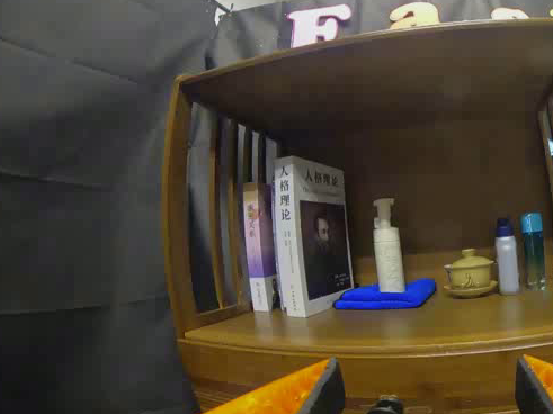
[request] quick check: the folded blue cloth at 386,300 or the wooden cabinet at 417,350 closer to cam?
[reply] The wooden cabinet.
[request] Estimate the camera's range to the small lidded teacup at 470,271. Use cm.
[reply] ~49.4 centimeters.
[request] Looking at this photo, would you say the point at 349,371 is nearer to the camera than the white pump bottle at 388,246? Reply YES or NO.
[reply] YES.
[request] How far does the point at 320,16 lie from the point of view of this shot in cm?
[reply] ~164.9 centimeters.
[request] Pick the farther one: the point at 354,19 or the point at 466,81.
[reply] The point at 354,19.
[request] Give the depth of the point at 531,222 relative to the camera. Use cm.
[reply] ~47.6 centimeters.
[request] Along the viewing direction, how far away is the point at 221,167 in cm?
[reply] ~62.3 centimeters.
